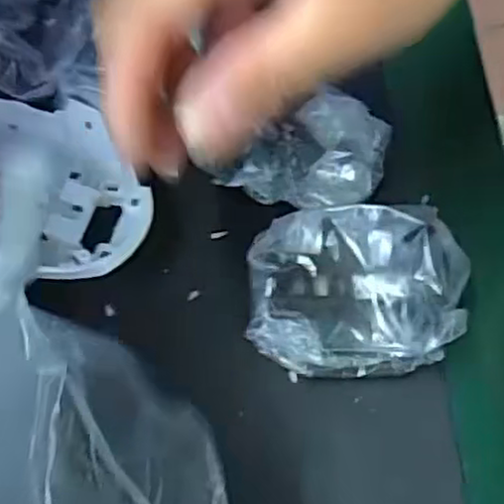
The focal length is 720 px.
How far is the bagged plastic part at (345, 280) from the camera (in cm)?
27.0
